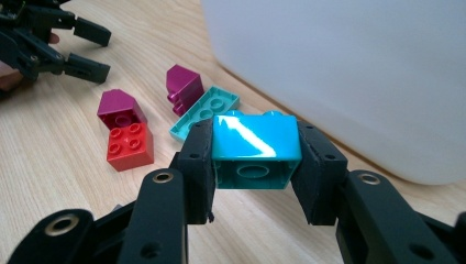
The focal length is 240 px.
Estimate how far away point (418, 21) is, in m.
0.10
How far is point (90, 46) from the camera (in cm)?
32.9
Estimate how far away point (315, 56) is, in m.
0.15
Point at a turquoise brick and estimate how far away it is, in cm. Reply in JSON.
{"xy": [255, 147], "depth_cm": 9.1}
